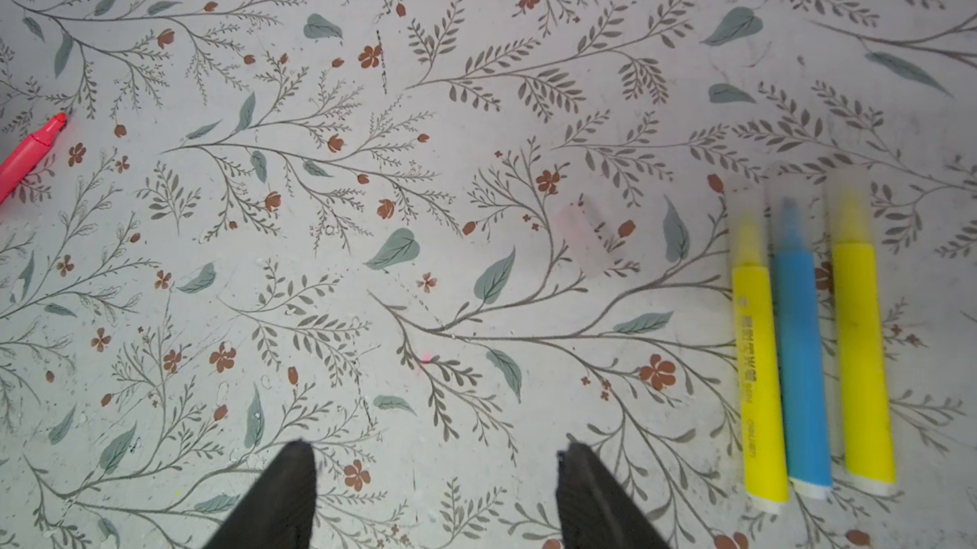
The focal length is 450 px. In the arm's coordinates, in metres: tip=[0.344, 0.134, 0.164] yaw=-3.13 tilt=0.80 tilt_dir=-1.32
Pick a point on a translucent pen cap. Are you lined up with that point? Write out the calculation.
Translucent pen cap: pixel (846, 182)
Where the gripper would land if lowered straight down: (502, 403)
Offset right in the picture ~ 0.171 m
Offset up in the picture ~ 0.094 m
Picture right, in the arm's axes = (cos(yaw), sin(yaw)) = (cos(-3.13), sin(-3.13)) = (-1.000, -0.012)
Picture up, in the arm's axes = (-sin(yaw), cos(yaw)) = (0.012, -1.000)
Move = offset right * picture right + offset up * picture up = 0.171 * (-1.000, -0.012) + 0.094 * (0.012, -1.000) = (-0.170, -0.096) m
Target = tip + move = (0.344, 0.134) + (-0.170, -0.096) = (0.174, 0.038) m
Distance to move = sqrt((-0.170)**2 + (-0.096)**2) = 0.195 m
Lined up (within 0.02 m)? 0.195 >= 0.02, so no
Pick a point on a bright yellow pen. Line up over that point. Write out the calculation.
Bright yellow pen: pixel (747, 232)
Where the gripper would land if lowered straight down: (502, 403)
Offset right in the picture ~ 0.126 m
Offset up in the picture ~ 0.075 m
Picture right, in the arm's axes = (cos(yaw), sin(yaw)) = (cos(-3.13), sin(-3.13)) = (-1.000, -0.012)
Picture up, in the arm's axes = (-sin(yaw), cos(yaw)) = (0.012, -1.000)
Move = offset right * picture right + offset up * picture up = 0.126 * (-1.000, -0.012) + 0.075 * (0.012, -1.000) = (-0.125, -0.077) m
Target = tip + move = (0.344, 0.134) + (-0.125, -0.077) = (0.219, 0.057) m
Distance to move = sqrt((-0.125)**2 + (-0.077)**2) = 0.147 m
Already lined up (within 0.02 m)? 0.147 >= 0.02, so no
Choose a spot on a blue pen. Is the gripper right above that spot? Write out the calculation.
Blue pen: pixel (788, 188)
Where the gripper would land if lowered straight down: (502, 403)
Offset right in the picture ~ 0.149 m
Offset up in the picture ~ 0.096 m
Picture right, in the arm's axes = (cos(yaw), sin(yaw)) = (cos(-3.13), sin(-3.13)) = (-1.000, -0.012)
Picture up, in the arm's axes = (-sin(yaw), cos(yaw)) = (0.012, -1.000)
Move = offset right * picture right + offset up * picture up = 0.149 * (-1.000, -0.012) + 0.096 * (0.012, -1.000) = (-0.148, -0.098) m
Target = tip + move = (0.344, 0.134) + (-0.148, -0.098) = (0.196, 0.036) m
Distance to move = sqrt((-0.148)**2 + (-0.098)**2) = 0.178 m
Lined up (within 0.02 m)? 0.178 >= 0.02, so no
